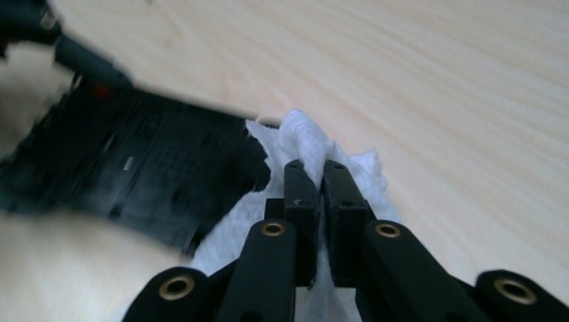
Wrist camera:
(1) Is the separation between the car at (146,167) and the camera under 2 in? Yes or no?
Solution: no
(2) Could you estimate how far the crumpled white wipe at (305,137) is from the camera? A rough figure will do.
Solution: 4 in
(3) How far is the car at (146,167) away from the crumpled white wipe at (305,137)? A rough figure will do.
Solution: 3 in
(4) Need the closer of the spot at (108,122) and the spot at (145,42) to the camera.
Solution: the spot at (108,122)
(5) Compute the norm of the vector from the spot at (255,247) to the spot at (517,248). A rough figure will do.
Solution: 5 in
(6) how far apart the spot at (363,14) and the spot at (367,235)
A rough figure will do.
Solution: 9 in
